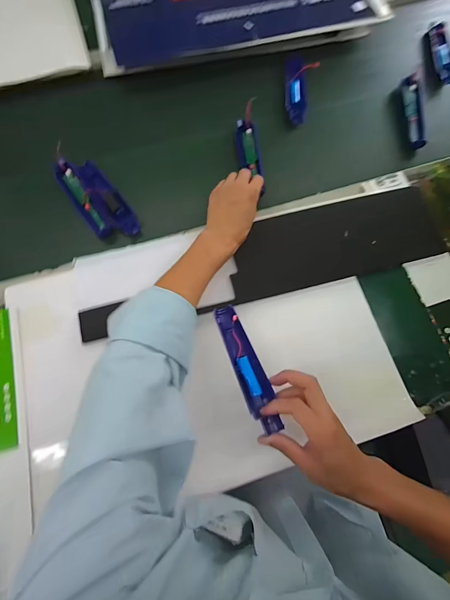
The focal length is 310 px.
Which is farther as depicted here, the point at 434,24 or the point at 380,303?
the point at 434,24

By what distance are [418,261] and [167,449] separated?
0.485 metres

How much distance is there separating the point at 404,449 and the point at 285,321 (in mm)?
782

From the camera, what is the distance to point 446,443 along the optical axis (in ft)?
3.259

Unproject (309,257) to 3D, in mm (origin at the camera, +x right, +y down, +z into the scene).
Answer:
(144, -74, 528)

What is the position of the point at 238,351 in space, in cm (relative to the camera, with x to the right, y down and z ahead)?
(1.7, 6.6, 40.4)

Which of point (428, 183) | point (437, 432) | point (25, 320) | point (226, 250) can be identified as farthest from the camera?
point (437, 432)

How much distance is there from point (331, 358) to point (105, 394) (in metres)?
0.366

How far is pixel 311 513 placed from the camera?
0.436 metres

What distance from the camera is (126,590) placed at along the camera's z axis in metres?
0.212

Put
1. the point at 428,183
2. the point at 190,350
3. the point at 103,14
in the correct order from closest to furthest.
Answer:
the point at 190,350 → the point at 428,183 → the point at 103,14

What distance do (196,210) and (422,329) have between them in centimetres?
43.9

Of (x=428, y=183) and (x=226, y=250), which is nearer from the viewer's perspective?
(x=226, y=250)

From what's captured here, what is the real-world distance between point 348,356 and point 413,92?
54.0 centimetres

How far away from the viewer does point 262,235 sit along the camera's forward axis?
52.9 cm

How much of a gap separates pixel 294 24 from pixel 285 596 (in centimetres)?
88.1

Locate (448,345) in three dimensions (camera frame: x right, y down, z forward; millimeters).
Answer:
(348, 69, 484)

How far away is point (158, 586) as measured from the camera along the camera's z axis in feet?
0.753

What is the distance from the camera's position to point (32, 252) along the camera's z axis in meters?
0.779

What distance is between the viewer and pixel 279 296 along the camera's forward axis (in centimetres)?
54.1

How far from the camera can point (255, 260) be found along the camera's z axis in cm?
53.6

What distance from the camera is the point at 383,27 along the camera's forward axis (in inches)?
25.75
